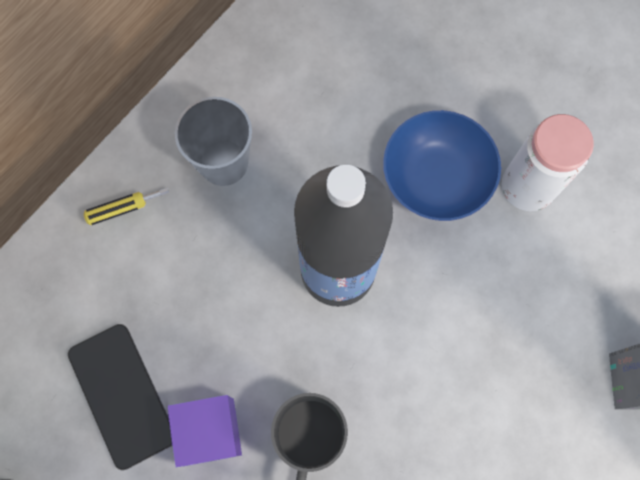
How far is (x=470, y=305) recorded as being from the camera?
0.90 m

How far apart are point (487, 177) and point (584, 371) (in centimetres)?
24.8

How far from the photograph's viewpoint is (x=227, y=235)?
3.029 ft

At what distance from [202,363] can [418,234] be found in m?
0.29

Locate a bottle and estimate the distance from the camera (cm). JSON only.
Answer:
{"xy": [341, 233], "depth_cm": 65.2}

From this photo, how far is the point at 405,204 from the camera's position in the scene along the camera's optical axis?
0.89 metres

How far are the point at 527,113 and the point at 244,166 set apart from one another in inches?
14.06

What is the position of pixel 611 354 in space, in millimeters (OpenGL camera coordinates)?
(329, -129, -877)

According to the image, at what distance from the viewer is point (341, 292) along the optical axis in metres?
0.82

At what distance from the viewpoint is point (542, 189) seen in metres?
0.85

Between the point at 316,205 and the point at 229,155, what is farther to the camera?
the point at 229,155

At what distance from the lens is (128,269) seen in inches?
35.93

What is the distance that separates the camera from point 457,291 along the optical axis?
2.970 feet

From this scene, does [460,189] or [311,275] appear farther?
[460,189]

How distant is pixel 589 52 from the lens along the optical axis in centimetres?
98.4

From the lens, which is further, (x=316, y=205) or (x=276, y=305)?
(x=276, y=305)

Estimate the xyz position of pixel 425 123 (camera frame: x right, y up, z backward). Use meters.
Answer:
(0.126, 0.140, -0.930)

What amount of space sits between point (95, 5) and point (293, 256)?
1.232 ft

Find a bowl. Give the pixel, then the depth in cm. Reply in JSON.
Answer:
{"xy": [442, 165], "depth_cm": 94.1}
